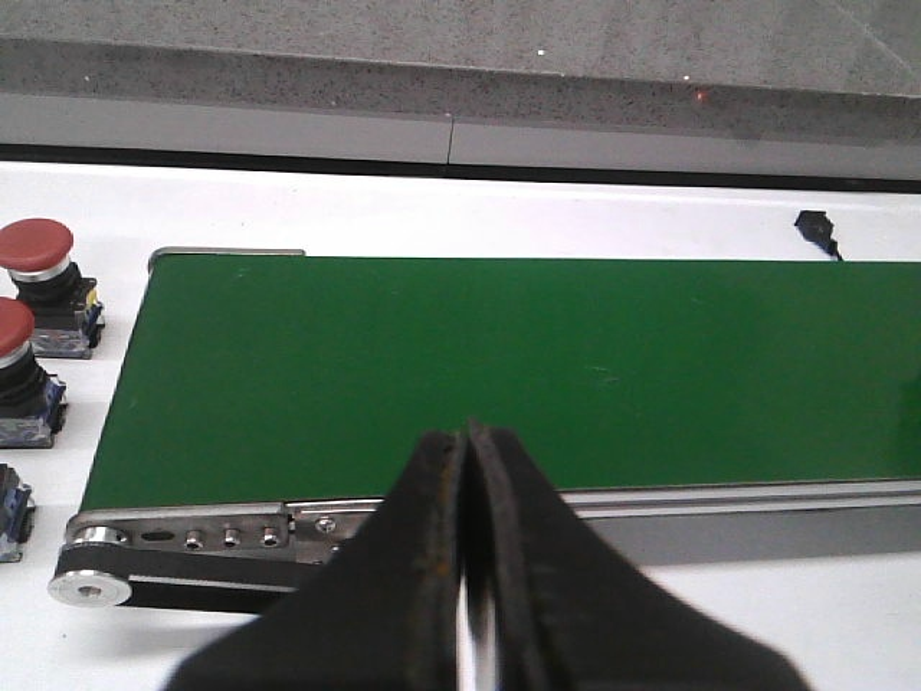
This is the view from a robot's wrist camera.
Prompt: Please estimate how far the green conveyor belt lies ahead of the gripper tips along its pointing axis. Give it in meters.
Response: about 0.200 meters

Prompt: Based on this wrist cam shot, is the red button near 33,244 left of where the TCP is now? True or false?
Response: true

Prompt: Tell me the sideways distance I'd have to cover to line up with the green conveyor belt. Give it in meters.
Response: 0.078 meters left

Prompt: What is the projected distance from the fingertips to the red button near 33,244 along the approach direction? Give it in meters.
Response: about 0.256 meters

